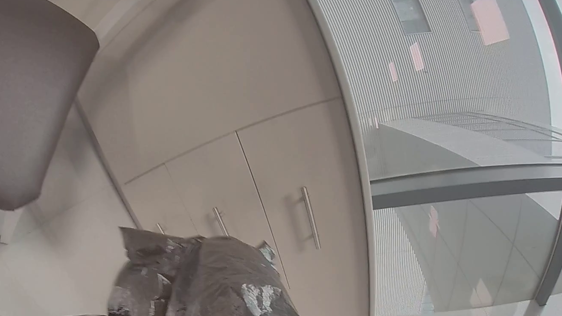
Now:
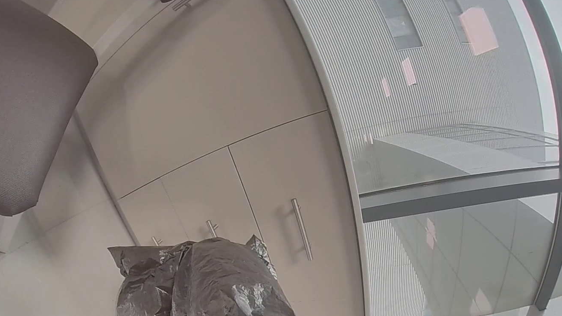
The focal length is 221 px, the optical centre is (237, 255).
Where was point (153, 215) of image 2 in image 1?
[157, 201]
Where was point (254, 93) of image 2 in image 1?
[264, 77]
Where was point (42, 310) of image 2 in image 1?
[47, 300]
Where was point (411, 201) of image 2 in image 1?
[417, 190]
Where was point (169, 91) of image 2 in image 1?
[174, 74]
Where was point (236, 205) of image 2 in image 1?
[243, 192]
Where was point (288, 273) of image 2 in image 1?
[294, 260]
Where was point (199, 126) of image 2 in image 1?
[205, 110]
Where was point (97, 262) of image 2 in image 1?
[101, 249]
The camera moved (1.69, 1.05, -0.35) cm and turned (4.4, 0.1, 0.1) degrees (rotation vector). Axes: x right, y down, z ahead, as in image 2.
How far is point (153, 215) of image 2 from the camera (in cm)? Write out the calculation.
In image 1: (157, 201)
Lens distortion: small
Without the rotation = (157, 201) rotated by (-4.4, -0.1, -0.1) degrees = (158, 219)
Disparity in x = 158 - 153 = 5 px, too small to triangulate
Estimated depth ~ 66.5 cm
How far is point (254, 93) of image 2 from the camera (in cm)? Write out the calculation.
In image 1: (264, 77)
Lens distortion: too large to triangulate
Estimated depth ~ 37.2 cm
